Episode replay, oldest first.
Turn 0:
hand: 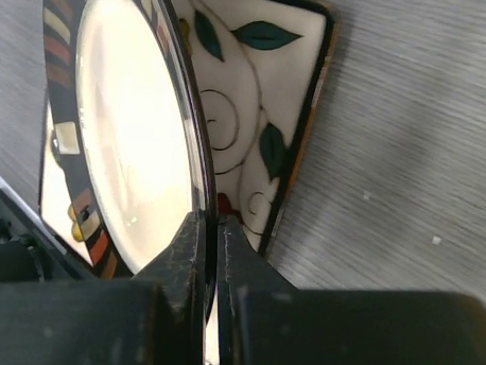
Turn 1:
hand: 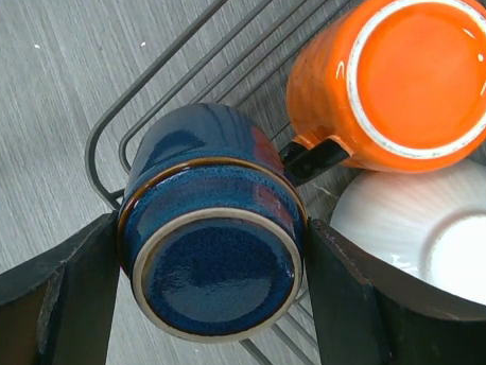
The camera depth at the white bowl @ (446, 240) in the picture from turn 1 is 21 cm.
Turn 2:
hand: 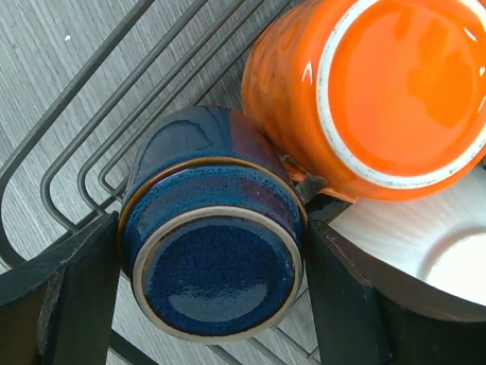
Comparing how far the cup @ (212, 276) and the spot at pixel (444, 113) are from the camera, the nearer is the cup @ (212, 276).
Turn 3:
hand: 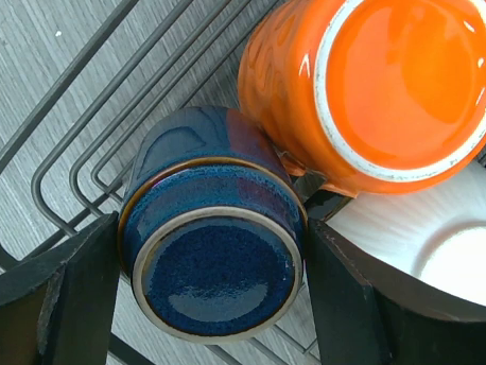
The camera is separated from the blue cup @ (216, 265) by 12 cm.
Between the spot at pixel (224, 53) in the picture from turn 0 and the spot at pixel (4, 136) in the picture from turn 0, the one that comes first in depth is the spot at pixel (224, 53) in the picture from turn 0.
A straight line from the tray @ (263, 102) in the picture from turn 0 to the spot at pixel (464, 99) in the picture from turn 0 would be 9 cm long.
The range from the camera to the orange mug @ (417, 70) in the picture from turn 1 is 18 cm.
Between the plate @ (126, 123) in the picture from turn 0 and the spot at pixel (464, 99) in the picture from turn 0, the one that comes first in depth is the spot at pixel (464, 99) in the picture from turn 0.
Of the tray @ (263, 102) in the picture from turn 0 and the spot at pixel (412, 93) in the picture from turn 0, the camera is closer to the spot at pixel (412, 93) in the picture from turn 0.
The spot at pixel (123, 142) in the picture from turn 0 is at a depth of 24 cm.
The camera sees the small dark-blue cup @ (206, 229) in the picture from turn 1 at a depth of 11 cm.
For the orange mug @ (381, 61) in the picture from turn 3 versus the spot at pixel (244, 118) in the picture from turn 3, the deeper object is the spot at pixel (244, 118) in the picture from turn 3.
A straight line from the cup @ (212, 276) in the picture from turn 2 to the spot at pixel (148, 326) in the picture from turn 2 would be 16 cm long.
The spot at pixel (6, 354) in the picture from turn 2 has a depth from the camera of 6 cm.
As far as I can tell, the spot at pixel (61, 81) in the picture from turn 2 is 23 cm from the camera.
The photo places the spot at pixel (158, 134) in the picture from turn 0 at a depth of 20 cm.
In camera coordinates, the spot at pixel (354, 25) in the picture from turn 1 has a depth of 17 cm.
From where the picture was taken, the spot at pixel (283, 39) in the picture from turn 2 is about 16 cm away.
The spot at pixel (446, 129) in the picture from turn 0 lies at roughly 17 cm from the camera.
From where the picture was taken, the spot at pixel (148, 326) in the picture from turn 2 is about 26 cm away.
